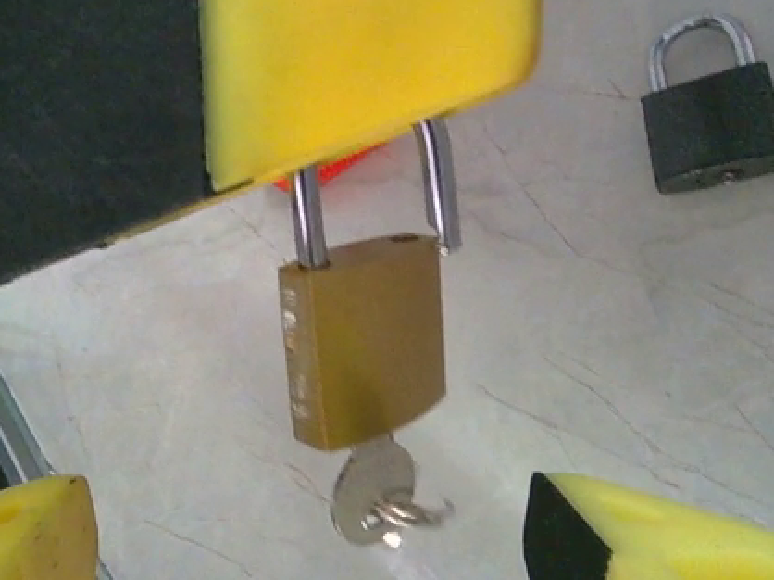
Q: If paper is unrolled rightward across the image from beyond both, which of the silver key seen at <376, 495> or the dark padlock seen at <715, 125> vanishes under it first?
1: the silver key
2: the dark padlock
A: 1
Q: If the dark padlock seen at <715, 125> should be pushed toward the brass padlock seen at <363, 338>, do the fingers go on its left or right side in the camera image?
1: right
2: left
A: 1
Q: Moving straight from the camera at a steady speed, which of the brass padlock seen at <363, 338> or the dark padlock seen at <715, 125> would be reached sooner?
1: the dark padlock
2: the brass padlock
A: 2
